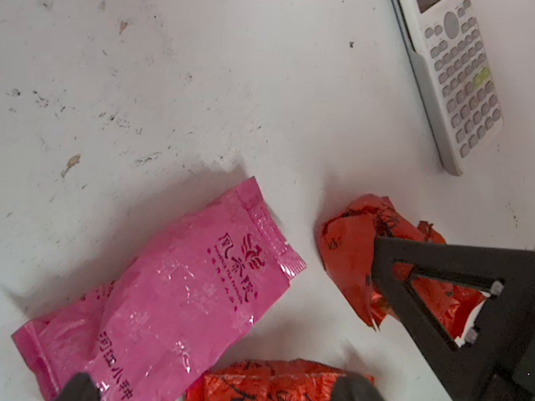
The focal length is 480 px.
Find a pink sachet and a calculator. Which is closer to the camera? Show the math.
Pink sachet: at (148, 331), depth: about 18.7 cm
Calculator: at (433, 5), depth: about 34.0 cm
Depths: 18.7 < 34.0
Closer: pink sachet
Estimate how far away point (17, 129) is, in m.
0.191
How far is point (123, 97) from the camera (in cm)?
21.7
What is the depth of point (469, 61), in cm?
36.2
